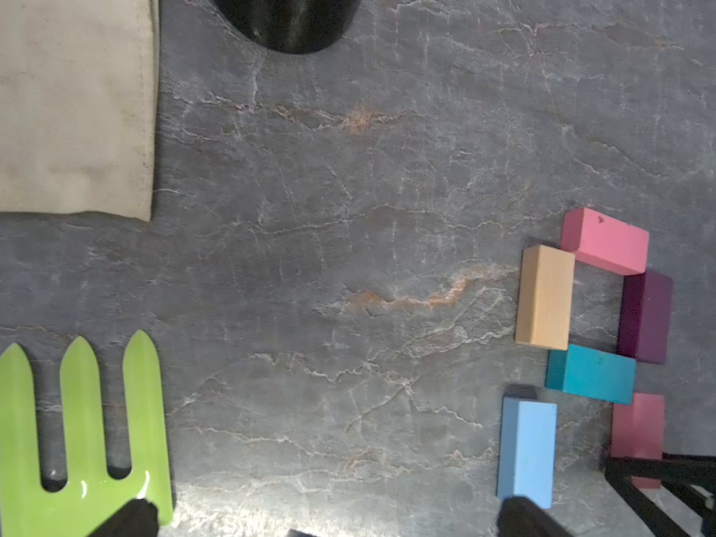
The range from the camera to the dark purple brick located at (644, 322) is 10 inches.
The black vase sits 7 inches from the camera.
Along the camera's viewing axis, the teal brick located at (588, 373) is 9 inches out.
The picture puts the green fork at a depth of 6 inches.
